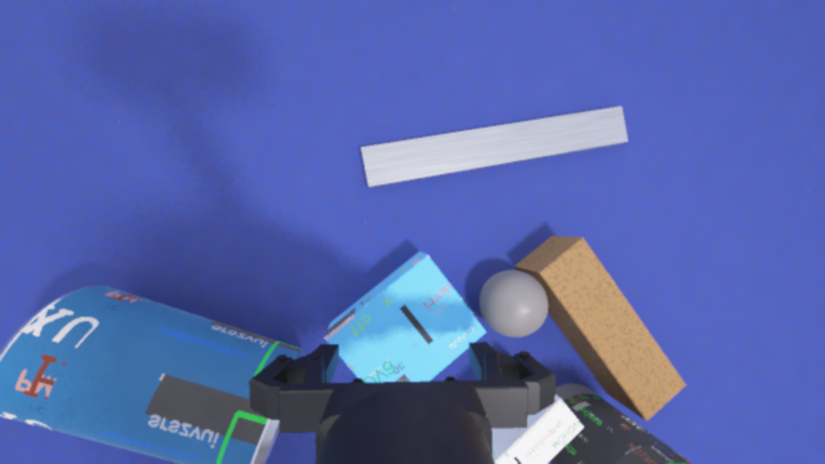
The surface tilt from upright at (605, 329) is 90 degrees.
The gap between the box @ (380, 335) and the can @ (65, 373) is 0.015 metres.
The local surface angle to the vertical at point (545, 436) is 90 degrees.
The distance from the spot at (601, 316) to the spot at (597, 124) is 0.136 metres.
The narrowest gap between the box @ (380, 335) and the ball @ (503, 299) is 0.004 metres.
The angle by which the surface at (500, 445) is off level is 89 degrees.
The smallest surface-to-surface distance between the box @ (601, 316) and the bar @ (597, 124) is 0.058 metres.
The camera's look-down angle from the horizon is 83 degrees.
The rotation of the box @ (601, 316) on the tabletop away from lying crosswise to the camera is 53 degrees.
